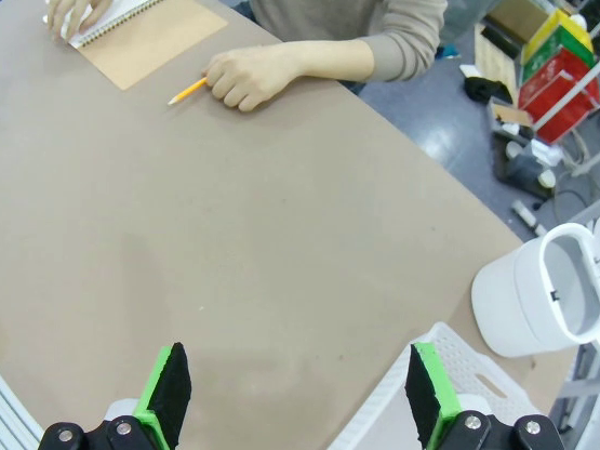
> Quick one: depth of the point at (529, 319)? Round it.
36 cm
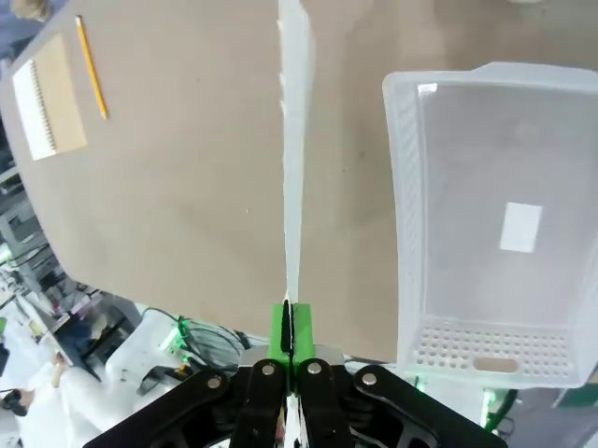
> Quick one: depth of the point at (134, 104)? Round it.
39 cm
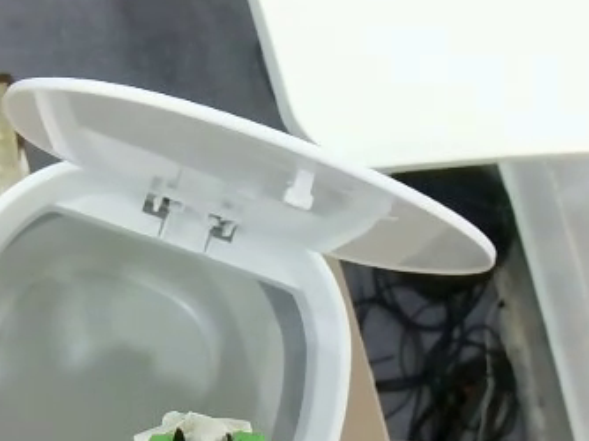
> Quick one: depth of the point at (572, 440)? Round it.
143 cm
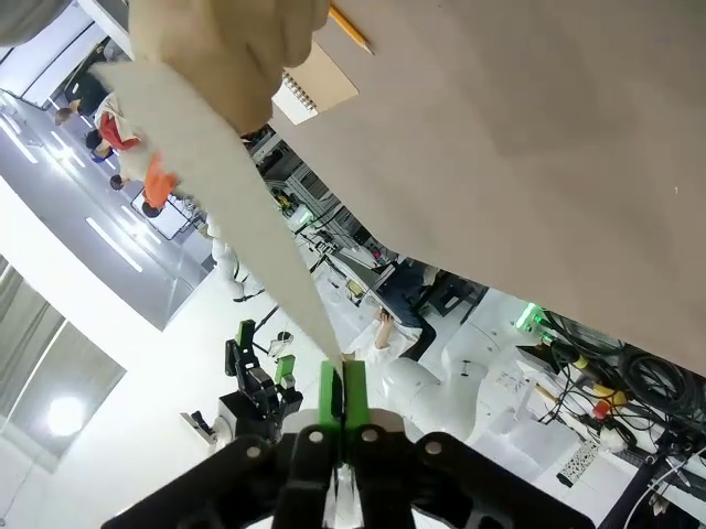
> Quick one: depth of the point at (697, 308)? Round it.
23 cm
